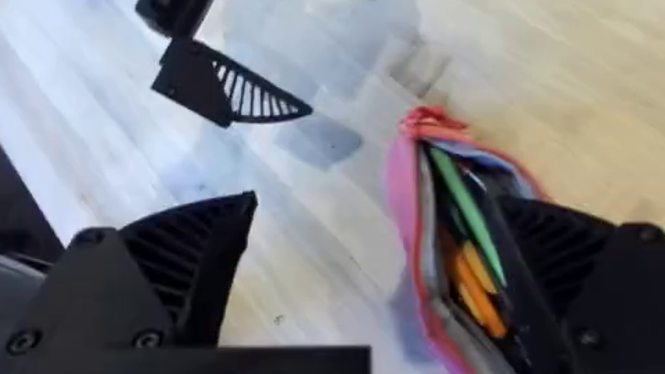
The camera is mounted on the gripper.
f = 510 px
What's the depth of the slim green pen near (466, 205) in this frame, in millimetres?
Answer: Estimated at 335 millimetres.
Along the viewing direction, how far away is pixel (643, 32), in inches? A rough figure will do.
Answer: 14 inches, roughly.
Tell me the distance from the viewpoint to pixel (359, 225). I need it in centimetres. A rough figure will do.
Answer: I'd say 43 centimetres.
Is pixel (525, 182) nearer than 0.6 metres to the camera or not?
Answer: Yes.
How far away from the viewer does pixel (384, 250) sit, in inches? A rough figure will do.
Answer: It's 16 inches away.
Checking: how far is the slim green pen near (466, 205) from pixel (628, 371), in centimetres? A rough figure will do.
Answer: roughly 24 centimetres
